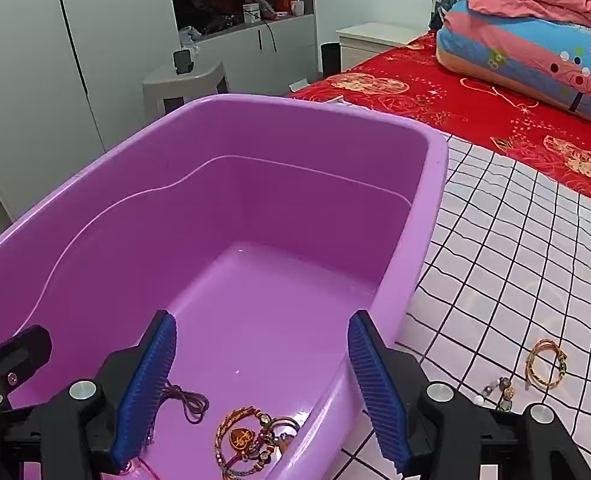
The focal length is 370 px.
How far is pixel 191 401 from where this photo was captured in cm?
29.9

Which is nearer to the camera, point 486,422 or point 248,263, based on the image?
point 486,422

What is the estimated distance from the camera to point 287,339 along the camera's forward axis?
1.146 feet

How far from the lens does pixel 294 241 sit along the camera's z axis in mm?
408

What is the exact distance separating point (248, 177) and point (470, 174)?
1.262ft

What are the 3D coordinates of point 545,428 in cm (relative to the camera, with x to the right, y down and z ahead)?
(6.5, 4.8, 6.8)

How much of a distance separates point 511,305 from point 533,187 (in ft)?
0.91

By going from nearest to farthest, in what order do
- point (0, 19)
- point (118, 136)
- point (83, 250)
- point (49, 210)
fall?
1. point (49, 210)
2. point (83, 250)
3. point (0, 19)
4. point (118, 136)

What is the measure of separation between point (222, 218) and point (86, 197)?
0.579 ft

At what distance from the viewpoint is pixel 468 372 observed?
31.1cm

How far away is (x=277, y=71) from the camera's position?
6.667 ft

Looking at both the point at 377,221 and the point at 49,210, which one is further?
the point at 377,221

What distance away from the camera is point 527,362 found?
30.9 centimetres

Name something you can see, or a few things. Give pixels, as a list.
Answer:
- checked sheet (587, 282)

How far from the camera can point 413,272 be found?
163 mm

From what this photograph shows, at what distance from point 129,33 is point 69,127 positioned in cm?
47.7

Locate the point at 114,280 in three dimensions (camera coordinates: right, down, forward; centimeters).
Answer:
(-16.3, 3.8, 30.1)

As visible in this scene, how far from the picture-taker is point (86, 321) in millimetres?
277
